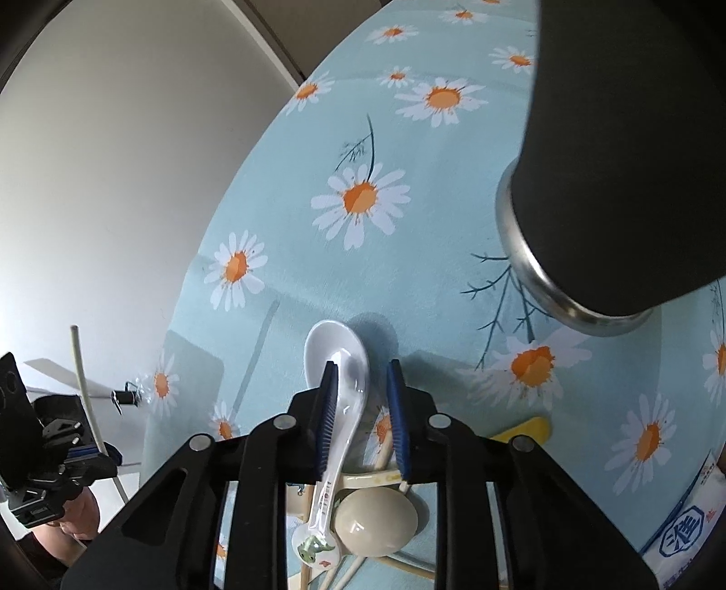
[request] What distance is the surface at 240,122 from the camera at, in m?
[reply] 1.098 m
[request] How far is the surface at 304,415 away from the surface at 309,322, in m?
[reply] 0.076 m
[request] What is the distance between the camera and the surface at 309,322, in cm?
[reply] 15.7 cm
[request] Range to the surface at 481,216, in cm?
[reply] 13.6 cm
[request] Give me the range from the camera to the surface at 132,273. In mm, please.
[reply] 910 mm
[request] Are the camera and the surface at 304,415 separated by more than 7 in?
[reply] no
